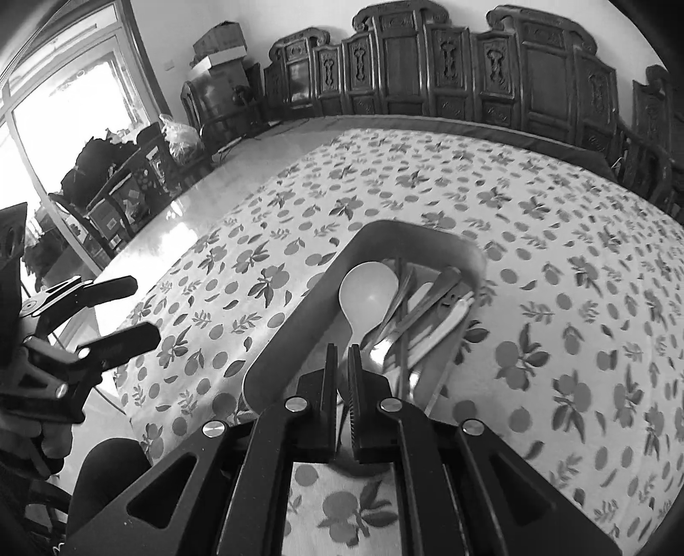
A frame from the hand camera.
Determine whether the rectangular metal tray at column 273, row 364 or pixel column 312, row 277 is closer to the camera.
the rectangular metal tray at column 273, row 364
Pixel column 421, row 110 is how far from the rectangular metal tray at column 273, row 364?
~1318 mm
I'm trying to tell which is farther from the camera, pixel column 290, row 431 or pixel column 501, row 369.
pixel column 501, row 369
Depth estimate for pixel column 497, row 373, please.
~183 mm
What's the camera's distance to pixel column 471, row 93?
~824 mm
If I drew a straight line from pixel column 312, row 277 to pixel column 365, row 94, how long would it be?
~1340 mm
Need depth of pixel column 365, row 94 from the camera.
~1134 mm
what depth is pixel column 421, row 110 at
~1020 mm
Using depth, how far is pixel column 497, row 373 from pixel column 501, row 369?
~5 mm
